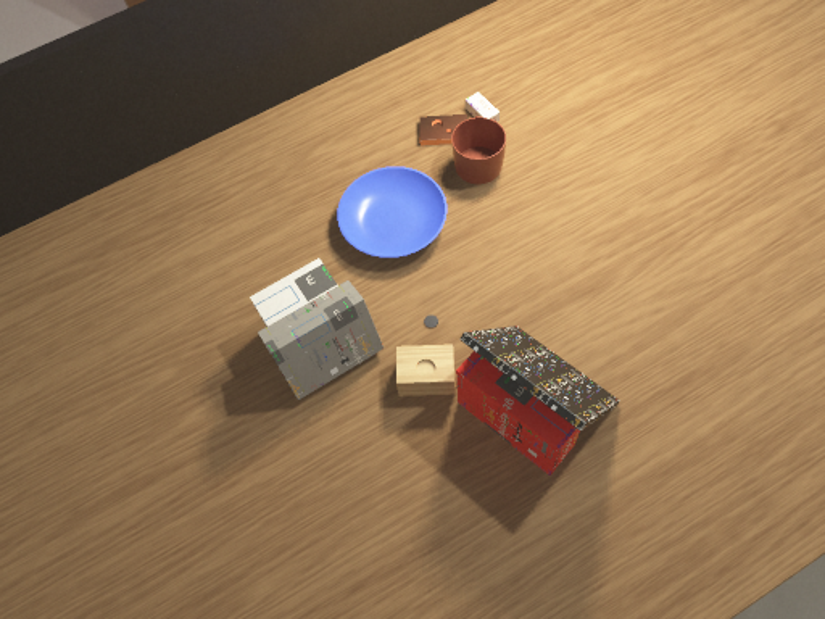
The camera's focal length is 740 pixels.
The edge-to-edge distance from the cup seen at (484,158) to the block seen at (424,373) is 0.27 m.
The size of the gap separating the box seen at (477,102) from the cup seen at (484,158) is 0.03 m.
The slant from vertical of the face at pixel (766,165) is 90°.
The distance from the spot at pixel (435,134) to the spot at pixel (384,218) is 0.16 m.
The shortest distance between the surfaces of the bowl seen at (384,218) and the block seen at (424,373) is 0.13 m.
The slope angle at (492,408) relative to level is 89°.
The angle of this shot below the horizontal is 62°.
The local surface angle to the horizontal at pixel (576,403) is 54°.
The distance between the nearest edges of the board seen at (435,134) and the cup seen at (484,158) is 0.01 m.
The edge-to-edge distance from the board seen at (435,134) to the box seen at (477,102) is 0.01 m.
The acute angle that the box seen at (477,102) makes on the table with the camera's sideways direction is 54°.
